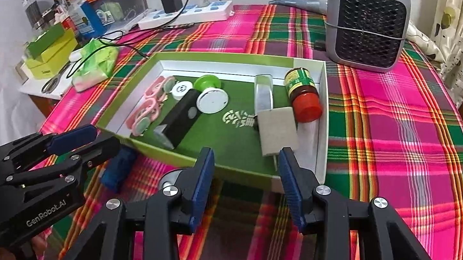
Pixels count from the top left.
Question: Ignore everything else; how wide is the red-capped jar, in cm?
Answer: 3 cm

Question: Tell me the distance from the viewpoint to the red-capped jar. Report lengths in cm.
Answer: 19 cm

